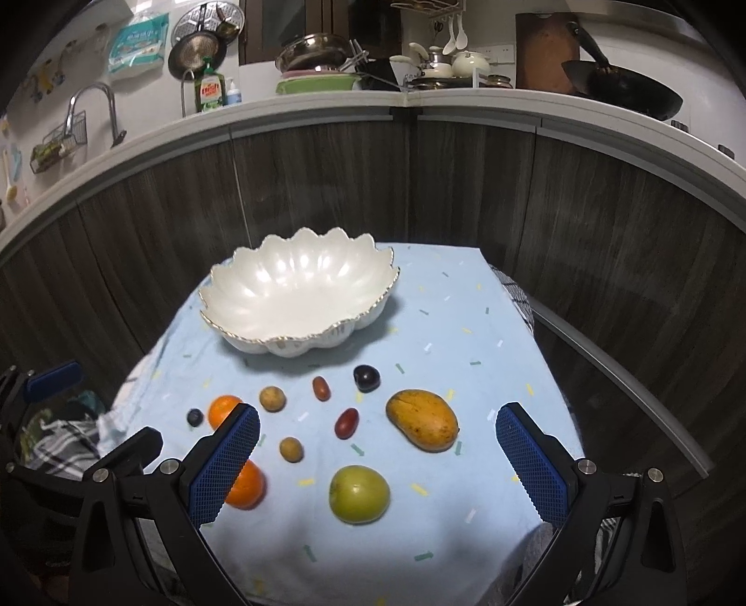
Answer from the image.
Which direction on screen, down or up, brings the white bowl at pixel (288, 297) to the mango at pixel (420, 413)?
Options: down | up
down
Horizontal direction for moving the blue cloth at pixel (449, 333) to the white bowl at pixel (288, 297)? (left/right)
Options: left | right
left
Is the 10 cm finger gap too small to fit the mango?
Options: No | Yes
No
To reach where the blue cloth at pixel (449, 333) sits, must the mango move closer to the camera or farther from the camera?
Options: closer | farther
farther
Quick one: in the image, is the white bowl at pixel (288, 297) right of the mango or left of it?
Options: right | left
left
